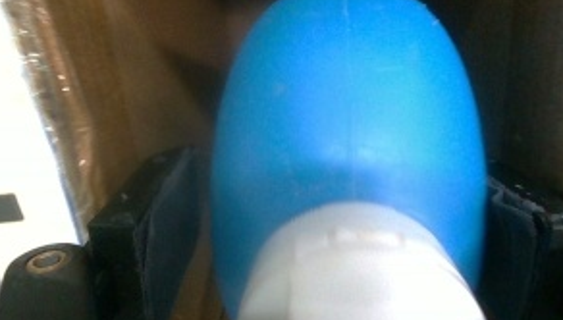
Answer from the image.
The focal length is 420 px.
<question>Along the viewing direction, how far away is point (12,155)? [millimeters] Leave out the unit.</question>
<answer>280</answer>
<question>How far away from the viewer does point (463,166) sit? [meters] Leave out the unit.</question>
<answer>0.07</answer>
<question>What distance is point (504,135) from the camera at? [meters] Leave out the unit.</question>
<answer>0.09</answer>
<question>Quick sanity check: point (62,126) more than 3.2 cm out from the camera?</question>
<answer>Yep.</answer>
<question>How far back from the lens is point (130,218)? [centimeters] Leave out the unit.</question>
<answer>7</answer>
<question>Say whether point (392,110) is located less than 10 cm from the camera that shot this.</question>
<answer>Yep.</answer>
